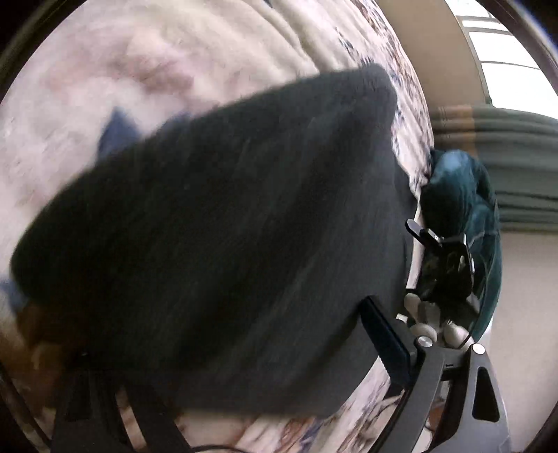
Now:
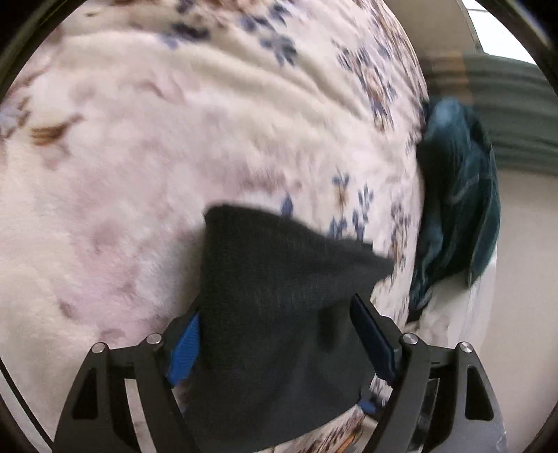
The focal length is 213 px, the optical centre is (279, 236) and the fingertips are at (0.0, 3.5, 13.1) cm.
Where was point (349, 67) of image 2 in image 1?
[352, 58]
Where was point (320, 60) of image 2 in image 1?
[308, 18]
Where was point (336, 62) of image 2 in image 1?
[332, 39]
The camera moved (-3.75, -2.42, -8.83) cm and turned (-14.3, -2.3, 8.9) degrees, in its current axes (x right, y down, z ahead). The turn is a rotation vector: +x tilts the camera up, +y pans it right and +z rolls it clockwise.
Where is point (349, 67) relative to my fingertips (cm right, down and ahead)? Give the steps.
Match in image 1: (352, 58)
Lens distortion: too large to triangulate
Estimated depth ≈ 18.6 cm
Right of the camera ≈ 8.4 cm
Down from the camera ≈ -20.4 cm
From the fingertips = (right, down, depth) - fingertips = (8.4, -20.4, 18.6) - (0.0, 3.5, 13.1) = (8.4, -23.9, 5.5) cm
If I closed now, would that point be between the fingertips? no
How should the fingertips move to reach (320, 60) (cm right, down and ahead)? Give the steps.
Match in image 1: (308, 18)
Lens distortion: too large to triangulate
Estimated depth ≈ 14.8 cm
Right of the camera ≈ 3.9 cm
Down from the camera ≈ -16.8 cm
From the fingertips = (right, down, depth) - fingertips = (3.9, -16.8, 14.8) - (0.0, 3.5, 13.1) = (3.9, -20.3, 1.7) cm
If I closed now, would that point be between the fingertips? no
